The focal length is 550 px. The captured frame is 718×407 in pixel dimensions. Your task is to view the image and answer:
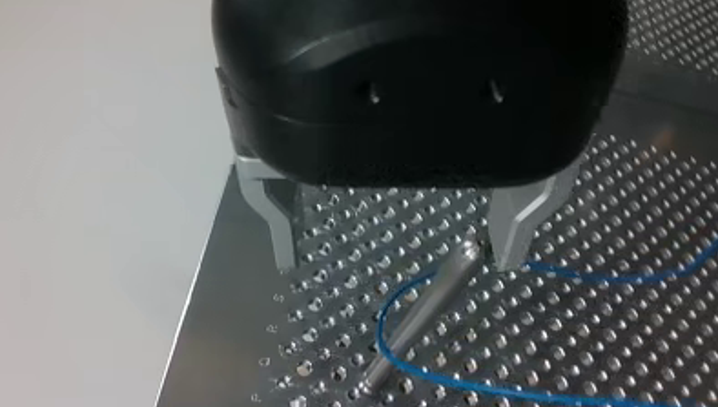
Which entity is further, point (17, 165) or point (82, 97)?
point (82, 97)

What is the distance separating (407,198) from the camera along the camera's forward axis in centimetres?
39.7

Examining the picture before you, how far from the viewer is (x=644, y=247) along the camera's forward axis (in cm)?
42.6

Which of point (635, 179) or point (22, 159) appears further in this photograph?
point (635, 179)

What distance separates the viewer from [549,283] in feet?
1.26

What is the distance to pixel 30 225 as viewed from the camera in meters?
0.32

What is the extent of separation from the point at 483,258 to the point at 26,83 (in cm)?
34.3

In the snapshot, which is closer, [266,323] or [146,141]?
[266,323]

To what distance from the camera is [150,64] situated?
41.8 centimetres

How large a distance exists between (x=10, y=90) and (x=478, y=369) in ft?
1.17

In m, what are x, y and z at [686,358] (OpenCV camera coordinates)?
(0.224, 0.106, 0.376)

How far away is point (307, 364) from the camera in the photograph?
315mm

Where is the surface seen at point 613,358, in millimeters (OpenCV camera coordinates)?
(168, 102, 363)

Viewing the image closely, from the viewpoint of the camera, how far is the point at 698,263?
42.7cm

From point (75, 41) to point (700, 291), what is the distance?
0.50 metres

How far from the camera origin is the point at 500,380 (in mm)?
335

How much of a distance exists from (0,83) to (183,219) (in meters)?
0.16

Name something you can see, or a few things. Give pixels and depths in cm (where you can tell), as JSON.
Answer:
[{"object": "cable", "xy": [476, 389]}, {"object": "thin upright post", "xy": [420, 320], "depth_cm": 23.5}]
